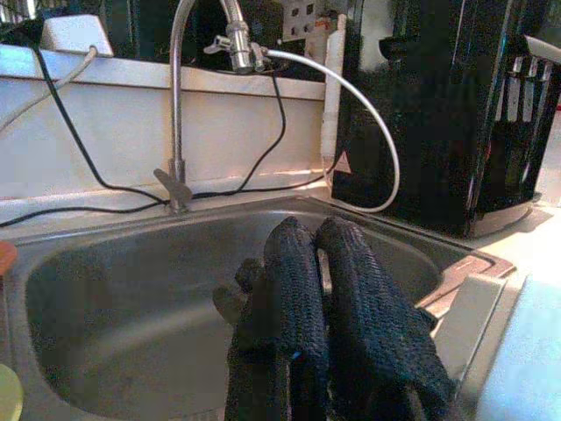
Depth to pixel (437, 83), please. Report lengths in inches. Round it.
20 inches.
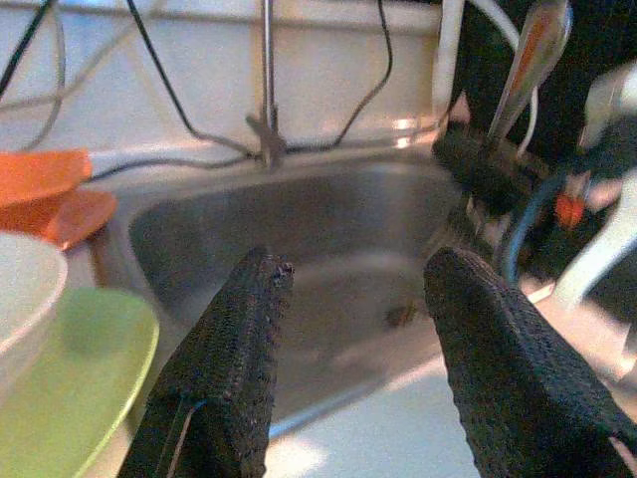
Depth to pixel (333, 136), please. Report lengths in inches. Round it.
27 inches.
